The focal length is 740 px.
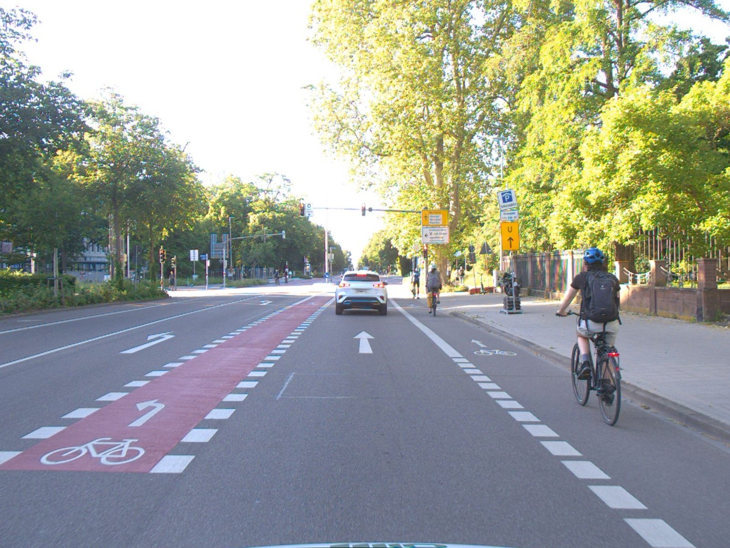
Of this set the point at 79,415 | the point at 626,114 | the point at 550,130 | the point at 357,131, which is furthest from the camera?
the point at 357,131

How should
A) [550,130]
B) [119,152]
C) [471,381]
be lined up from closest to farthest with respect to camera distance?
[471,381], [550,130], [119,152]

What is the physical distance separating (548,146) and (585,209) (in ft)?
26.0

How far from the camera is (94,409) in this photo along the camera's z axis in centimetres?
793

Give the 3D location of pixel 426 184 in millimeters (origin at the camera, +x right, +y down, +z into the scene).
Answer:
(4282, -5963, 51671)

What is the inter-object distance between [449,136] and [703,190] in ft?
105

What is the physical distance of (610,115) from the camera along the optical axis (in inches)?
811

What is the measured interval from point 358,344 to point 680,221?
14.0m

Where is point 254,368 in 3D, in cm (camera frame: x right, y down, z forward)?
(-168, 137, 1122)

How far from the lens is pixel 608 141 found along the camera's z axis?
21.2 m

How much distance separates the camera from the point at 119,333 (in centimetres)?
1797

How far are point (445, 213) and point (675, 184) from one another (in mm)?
29735

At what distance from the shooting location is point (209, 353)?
13237mm

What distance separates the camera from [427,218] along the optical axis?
49436 mm

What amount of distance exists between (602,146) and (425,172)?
3331cm

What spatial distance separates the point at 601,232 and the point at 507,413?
16968 millimetres

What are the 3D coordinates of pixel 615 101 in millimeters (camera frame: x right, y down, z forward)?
(6938, -4556, 20544)

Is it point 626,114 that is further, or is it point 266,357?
point 626,114

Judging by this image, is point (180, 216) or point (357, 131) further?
point (357, 131)

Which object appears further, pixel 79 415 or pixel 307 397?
pixel 307 397

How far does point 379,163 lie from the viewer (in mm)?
52902

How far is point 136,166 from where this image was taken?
43.0 meters

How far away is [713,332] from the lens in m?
15.0
